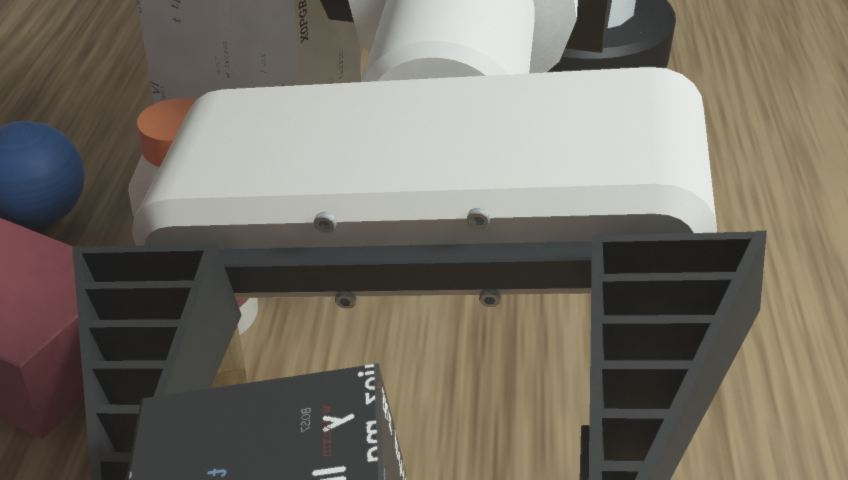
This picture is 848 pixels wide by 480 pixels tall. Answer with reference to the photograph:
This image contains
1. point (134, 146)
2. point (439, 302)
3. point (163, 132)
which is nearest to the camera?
point (163, 132)

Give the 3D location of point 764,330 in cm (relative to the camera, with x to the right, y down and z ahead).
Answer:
(15.0, 4.0, 47.0)

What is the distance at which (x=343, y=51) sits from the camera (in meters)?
0.433

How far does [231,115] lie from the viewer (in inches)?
10.48

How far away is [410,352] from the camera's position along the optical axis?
17.94 inches

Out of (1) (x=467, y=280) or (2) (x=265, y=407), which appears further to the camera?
(1) (x=467, y=280)

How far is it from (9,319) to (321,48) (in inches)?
6.25

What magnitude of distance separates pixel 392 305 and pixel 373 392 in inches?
11.47

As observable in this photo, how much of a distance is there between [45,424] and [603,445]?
284 mm

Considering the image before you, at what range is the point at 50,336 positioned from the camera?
0.401m

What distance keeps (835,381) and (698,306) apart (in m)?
0.266

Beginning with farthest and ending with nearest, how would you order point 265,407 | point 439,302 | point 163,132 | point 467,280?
point 439,302 → point 163,132 → point 467,280 → point 265,407

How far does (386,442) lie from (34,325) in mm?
261

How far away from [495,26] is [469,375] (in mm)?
200

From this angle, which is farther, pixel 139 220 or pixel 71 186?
pixel 71 186

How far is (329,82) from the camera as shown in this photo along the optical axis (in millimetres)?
434

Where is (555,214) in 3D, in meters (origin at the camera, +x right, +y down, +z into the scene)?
(0.028, -0.005, 0.226)

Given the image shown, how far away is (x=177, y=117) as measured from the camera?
412 mm

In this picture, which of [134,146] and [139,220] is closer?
[139,220]

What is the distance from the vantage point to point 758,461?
41.3 centimetres

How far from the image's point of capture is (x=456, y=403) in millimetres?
434

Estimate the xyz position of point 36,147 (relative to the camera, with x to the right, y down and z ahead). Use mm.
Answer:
(-176, -42, 487)

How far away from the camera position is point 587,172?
0.229 metres
